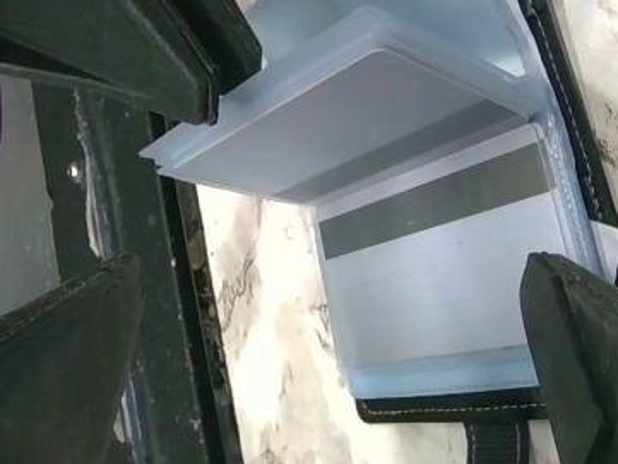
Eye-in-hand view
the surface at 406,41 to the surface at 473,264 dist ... 7.2 cm
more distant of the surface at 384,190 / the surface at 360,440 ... the surface at 360,440
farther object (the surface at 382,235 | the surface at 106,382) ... the surface at 382,235
